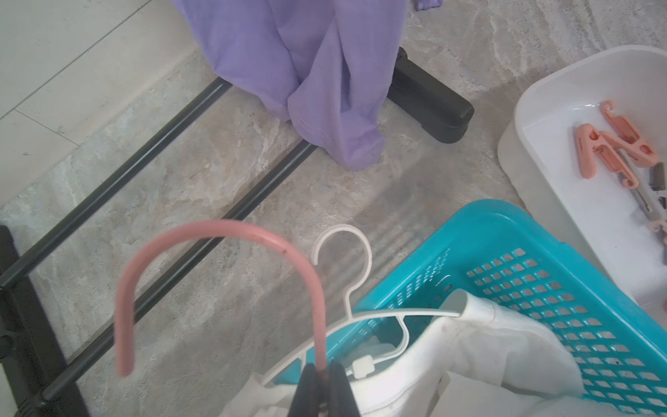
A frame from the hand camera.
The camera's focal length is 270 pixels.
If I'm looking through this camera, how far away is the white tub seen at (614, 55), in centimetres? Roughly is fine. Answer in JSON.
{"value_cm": 28}
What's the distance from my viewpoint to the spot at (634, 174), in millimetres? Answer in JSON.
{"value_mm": 292}
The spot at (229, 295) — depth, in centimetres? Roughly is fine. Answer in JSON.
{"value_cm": 31}
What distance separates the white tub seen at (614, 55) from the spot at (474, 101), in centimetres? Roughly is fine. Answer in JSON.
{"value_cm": 12}
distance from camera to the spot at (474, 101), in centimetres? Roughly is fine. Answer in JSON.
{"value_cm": 34}
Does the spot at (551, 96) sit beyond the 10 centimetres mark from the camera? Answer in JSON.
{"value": true}
